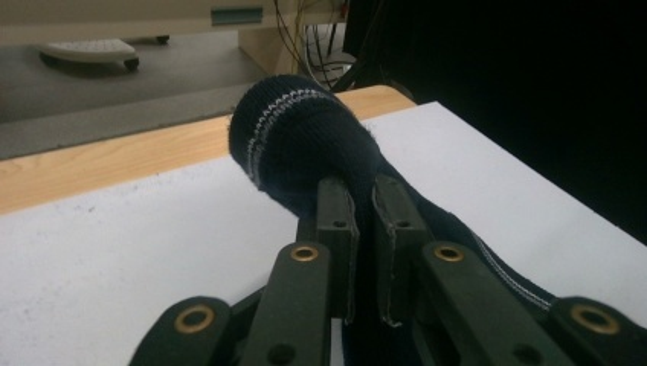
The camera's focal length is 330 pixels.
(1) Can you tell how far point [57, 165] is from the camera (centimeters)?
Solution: approximately 32.3 cm
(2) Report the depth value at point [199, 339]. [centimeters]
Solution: approximately 5.2 cm
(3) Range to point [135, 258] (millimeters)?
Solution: approximately 244 mm
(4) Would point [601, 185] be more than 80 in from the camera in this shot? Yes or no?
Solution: no
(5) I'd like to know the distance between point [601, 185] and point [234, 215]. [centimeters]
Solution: approximately 102.8 cm
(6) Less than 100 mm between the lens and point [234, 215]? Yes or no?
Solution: no
